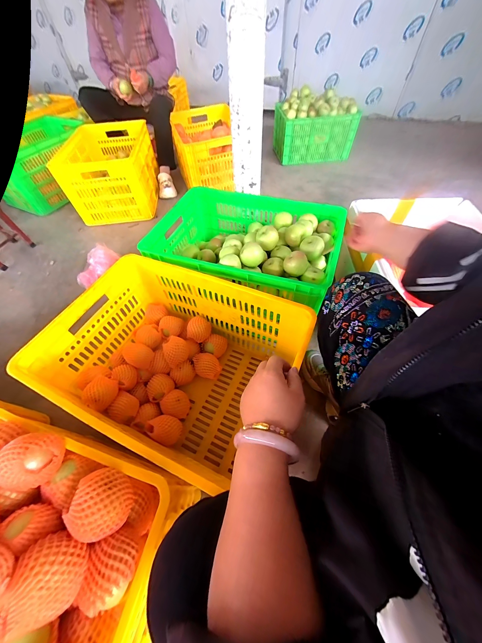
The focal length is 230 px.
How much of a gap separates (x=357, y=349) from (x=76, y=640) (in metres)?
0.578

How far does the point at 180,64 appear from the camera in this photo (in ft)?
6.102

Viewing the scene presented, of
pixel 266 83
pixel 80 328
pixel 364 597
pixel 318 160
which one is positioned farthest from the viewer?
pixel 266 83

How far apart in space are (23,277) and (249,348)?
1.150 metres

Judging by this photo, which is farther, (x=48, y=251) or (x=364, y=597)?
(x=48, y=251)

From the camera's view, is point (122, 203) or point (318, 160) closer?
point (122, 203)

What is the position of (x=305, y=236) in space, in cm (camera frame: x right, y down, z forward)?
(20.2, -26.8, 72.9)

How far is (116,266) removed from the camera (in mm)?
669

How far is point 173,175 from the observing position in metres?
1.441

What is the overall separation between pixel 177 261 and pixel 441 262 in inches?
24.31

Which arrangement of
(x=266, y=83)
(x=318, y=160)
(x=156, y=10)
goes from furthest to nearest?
1. (x=266, y=83)
2. (x=318, y=160)
3. (x=156, y=10)

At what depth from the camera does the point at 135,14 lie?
1.073 m

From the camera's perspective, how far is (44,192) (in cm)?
131.0

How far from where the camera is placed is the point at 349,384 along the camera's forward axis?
0.452m

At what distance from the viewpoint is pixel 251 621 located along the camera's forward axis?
0.161 metres

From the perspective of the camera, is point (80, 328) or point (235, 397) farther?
point (235, 397)

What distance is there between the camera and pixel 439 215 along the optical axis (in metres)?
0.882

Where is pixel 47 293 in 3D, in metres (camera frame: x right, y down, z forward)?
(-0.891, -0.130, 1.070)

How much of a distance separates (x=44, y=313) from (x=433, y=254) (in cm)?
133.6

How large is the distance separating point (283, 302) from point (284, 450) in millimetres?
390

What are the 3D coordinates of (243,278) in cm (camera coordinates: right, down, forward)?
(0.7, -12.4, 66.6)

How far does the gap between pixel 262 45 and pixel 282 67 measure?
1.672 meters

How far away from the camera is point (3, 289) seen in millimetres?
1076
